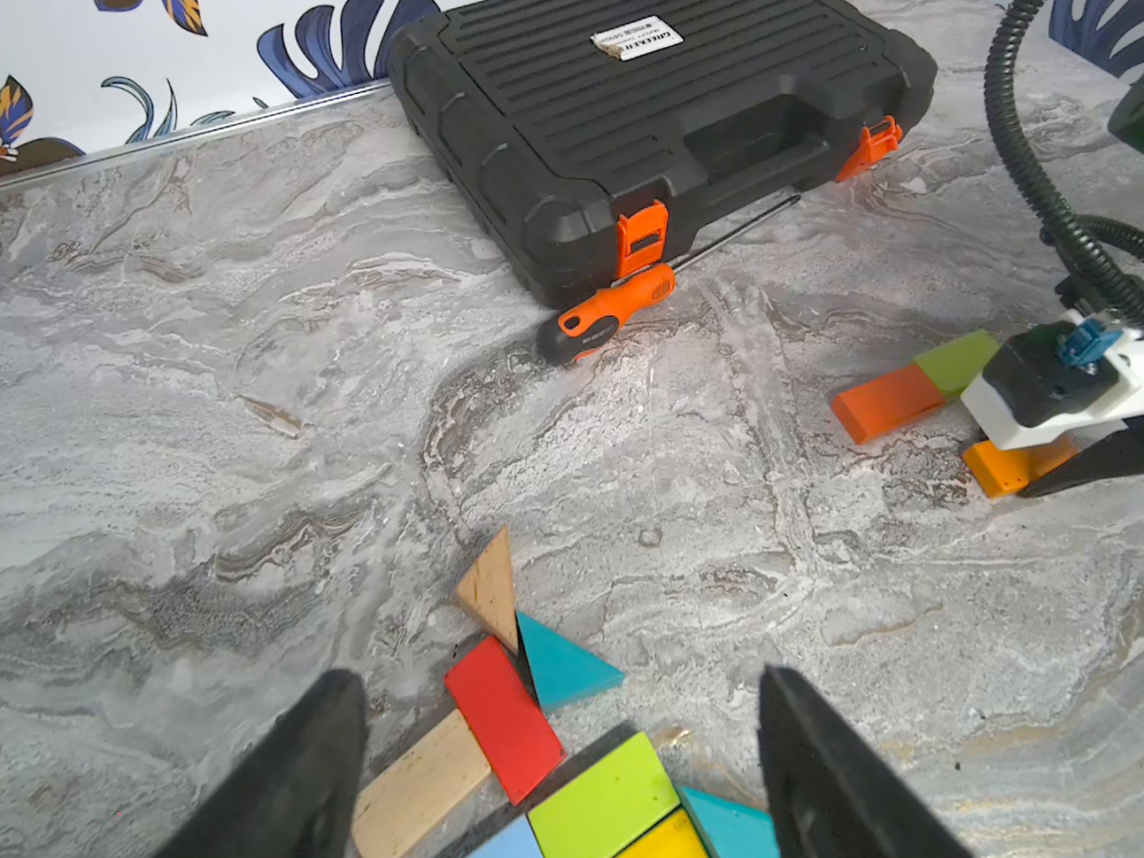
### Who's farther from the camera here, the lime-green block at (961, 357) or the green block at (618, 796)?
The lime-green block is further away.

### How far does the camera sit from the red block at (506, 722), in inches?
About 10.7 in from the camera.

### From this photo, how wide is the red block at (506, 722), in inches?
Somewhere near 1.2 in.

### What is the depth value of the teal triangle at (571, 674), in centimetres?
Roughly 28.2 cm from the viewpoint.

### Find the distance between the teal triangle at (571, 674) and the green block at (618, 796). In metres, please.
roughly 0.049 m

